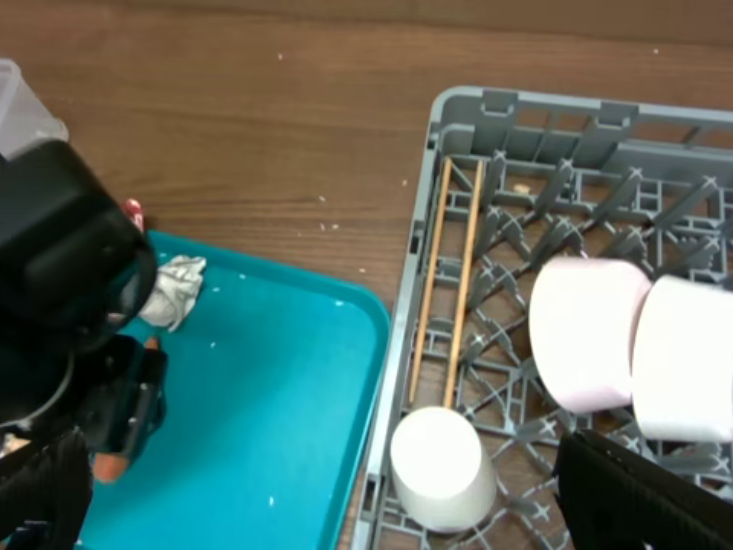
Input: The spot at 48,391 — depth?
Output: Maybe 24.1 centimeters.
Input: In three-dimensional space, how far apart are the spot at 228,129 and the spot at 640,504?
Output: That's roughly 56.4 centimeters.
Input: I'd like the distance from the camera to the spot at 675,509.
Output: Maybe 6.8 centimeters.
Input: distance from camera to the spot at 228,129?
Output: 56.2 centimeters or so.
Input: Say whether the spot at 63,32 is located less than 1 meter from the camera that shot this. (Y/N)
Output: Y.
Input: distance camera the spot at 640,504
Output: Depth: 7.5 centimeters.
